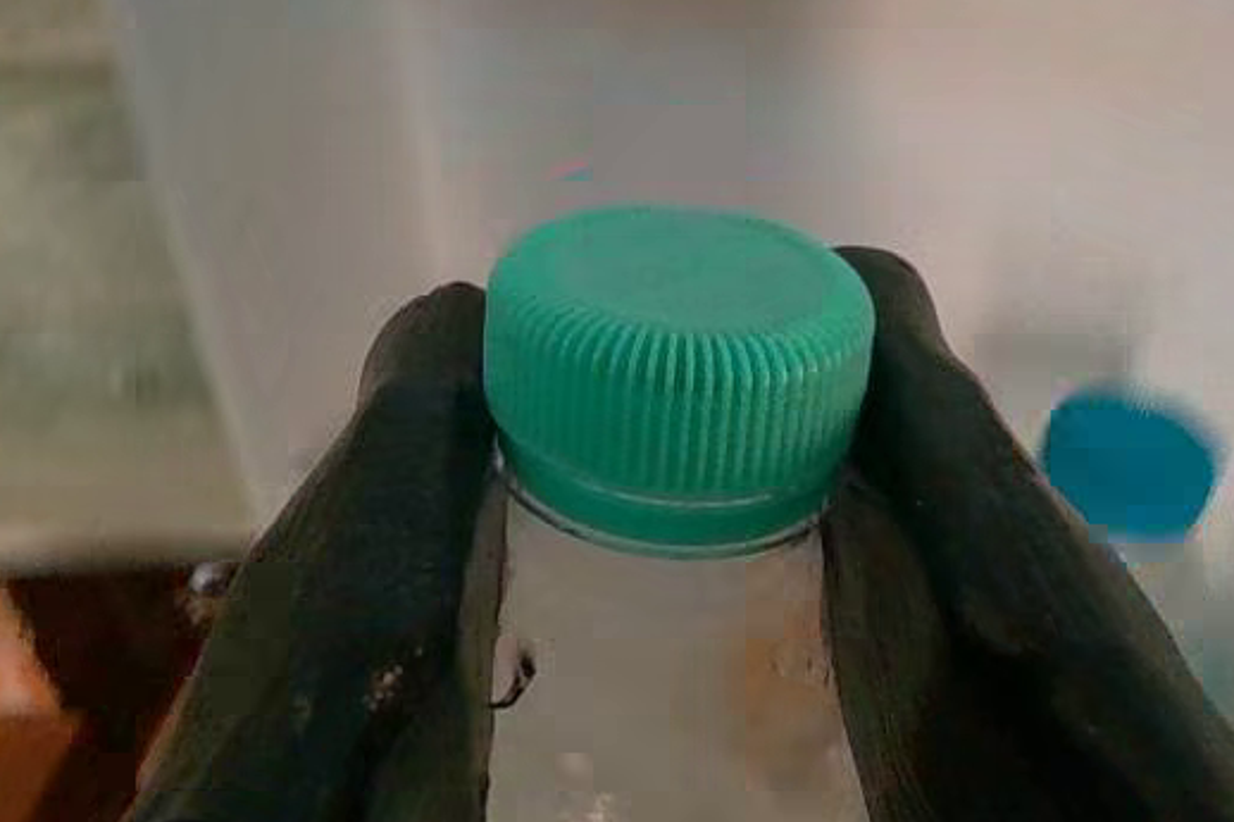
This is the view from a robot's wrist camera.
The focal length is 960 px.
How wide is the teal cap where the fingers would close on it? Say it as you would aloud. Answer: three centimetres
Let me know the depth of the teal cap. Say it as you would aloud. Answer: seven centimetres
